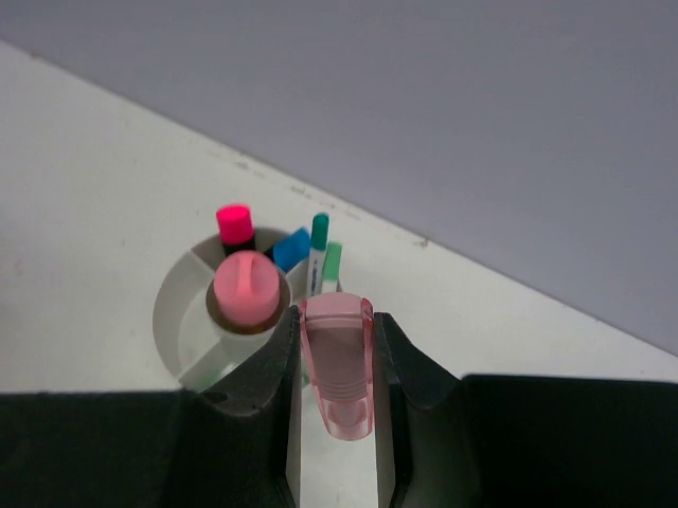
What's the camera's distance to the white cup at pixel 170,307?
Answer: ~12.9 inches
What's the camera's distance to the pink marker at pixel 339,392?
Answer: ~5.8 inches
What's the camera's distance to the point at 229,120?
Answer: ~18.3 inches
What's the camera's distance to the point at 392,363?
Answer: ~3.7 inches
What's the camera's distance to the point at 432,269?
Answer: ~18.1 inches
